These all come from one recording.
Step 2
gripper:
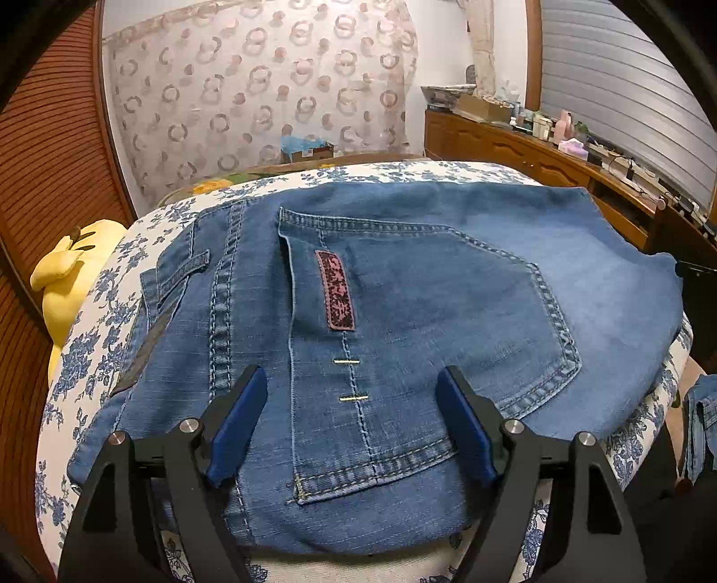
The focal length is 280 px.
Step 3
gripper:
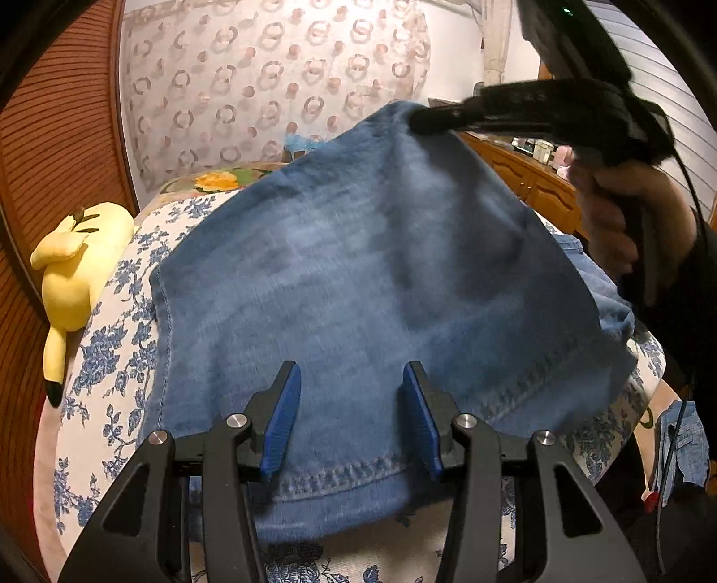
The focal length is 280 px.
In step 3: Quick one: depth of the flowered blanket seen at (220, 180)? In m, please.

1.05

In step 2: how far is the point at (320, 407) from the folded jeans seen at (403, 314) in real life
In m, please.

0.06

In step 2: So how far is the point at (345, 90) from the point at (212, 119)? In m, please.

0.96

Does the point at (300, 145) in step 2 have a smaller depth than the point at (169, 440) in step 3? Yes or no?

No.

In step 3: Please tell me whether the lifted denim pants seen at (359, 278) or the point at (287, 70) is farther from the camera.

point at (287, 70)

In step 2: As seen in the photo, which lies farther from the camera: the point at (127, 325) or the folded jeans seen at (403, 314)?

point at (127, 325)

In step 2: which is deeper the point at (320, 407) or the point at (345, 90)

point at (345, 90)

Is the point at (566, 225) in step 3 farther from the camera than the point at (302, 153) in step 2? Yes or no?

No.

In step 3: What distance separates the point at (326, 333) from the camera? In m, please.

0.13

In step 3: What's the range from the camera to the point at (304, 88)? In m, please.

1.50

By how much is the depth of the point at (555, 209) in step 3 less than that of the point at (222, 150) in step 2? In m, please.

0.52

